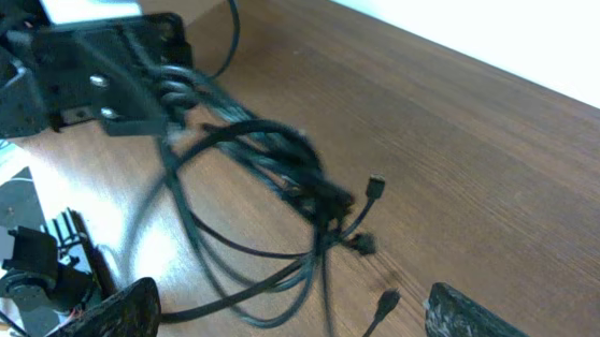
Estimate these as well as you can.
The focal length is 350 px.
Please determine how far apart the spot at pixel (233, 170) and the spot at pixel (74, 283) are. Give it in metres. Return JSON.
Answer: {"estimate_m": 0.300}
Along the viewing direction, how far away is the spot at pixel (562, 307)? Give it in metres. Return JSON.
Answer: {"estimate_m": 0.393}
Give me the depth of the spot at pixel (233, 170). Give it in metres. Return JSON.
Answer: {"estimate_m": 0.634}
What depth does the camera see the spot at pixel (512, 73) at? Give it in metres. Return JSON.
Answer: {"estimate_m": 0.595}
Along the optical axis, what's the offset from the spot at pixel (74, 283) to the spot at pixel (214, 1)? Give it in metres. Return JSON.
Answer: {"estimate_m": 0.473}
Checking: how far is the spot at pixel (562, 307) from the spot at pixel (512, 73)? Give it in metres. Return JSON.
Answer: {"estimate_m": 0.383}
